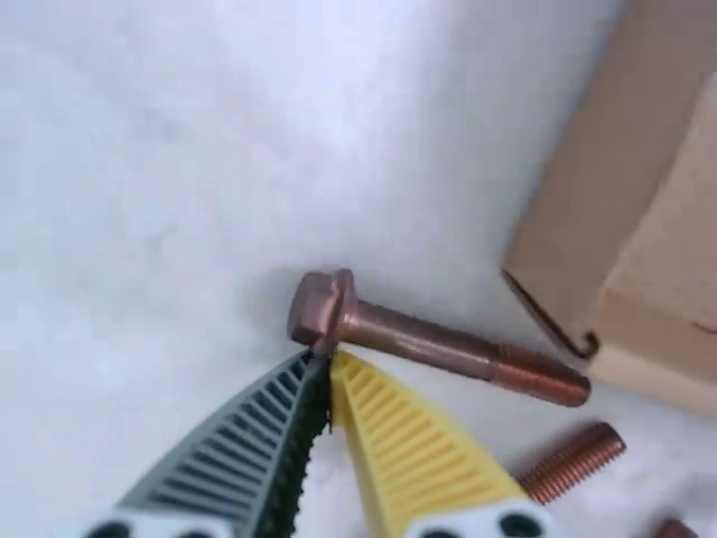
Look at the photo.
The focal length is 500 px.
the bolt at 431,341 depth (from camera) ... 12 centimeters
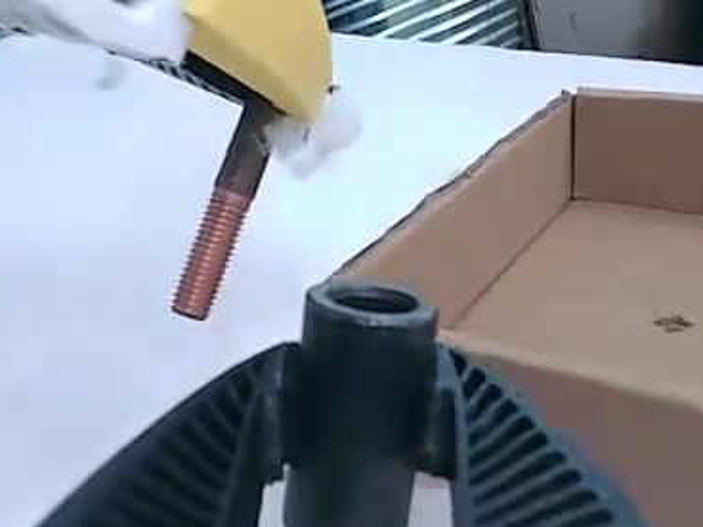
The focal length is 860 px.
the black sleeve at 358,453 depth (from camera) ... 12 centimeters
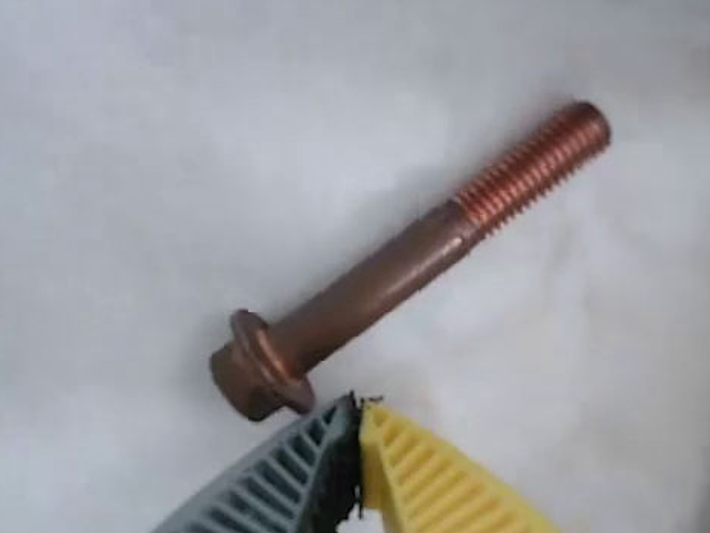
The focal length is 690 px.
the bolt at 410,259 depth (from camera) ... 12 centimeters
